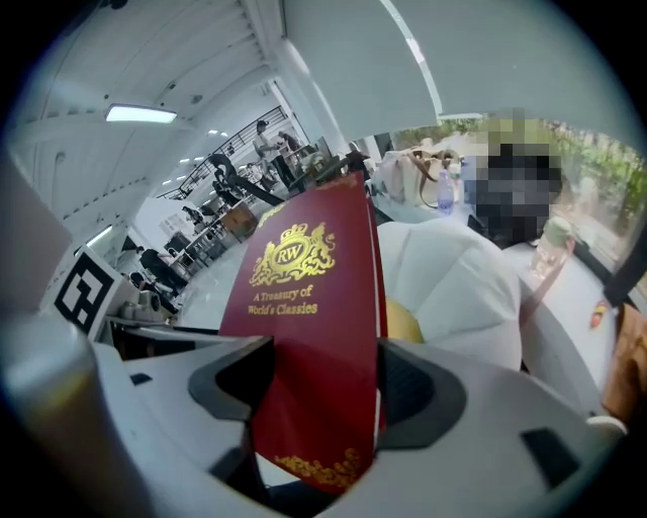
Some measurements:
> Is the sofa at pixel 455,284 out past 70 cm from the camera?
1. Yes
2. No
2
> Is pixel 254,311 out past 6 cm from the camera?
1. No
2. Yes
2
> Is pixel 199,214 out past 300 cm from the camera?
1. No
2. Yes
2
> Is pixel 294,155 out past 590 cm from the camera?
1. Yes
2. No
2
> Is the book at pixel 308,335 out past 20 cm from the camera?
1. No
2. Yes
1
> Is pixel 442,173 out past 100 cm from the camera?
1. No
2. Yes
1
